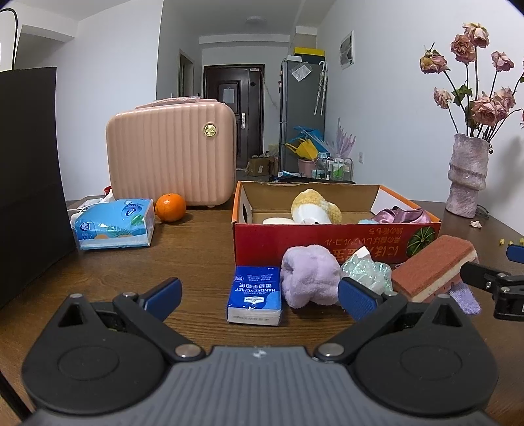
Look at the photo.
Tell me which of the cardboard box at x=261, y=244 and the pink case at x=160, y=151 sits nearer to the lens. The cardboard box
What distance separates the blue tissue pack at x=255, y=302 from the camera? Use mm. About 228 millimeters
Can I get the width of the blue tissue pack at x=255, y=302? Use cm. About 5.2 centimeters
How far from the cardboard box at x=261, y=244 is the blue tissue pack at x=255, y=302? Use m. About 0.091 meters
